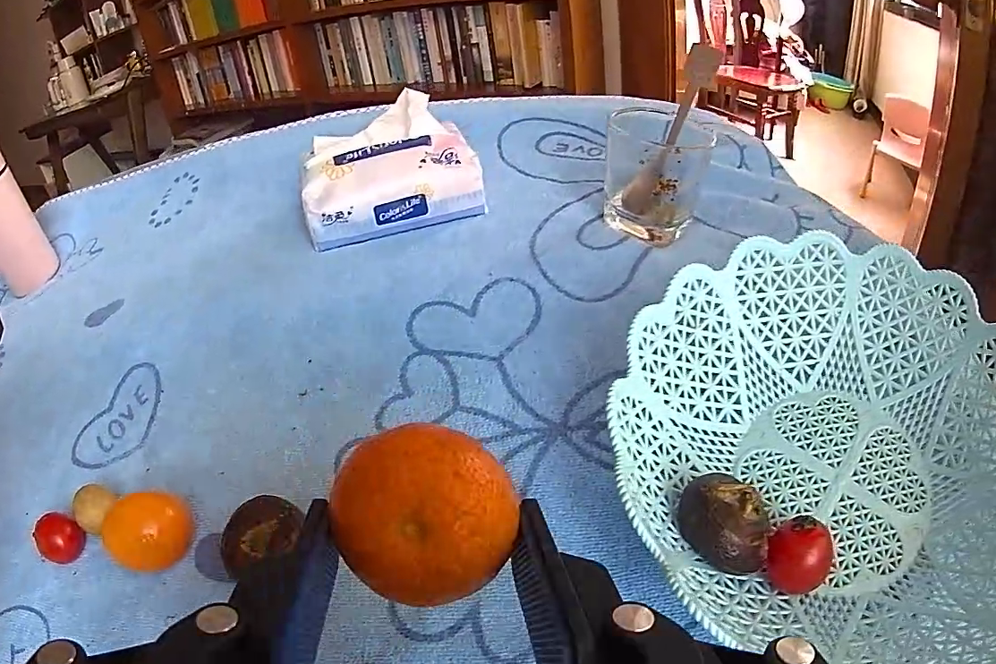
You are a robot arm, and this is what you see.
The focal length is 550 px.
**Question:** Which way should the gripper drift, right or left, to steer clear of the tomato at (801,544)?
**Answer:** Left

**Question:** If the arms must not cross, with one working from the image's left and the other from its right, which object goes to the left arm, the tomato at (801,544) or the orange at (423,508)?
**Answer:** The orange

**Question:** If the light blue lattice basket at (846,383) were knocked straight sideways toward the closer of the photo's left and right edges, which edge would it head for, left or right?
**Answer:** Right

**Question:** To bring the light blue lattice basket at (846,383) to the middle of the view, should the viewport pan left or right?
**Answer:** Right

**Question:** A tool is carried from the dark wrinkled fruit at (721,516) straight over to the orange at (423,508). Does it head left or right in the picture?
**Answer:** Left

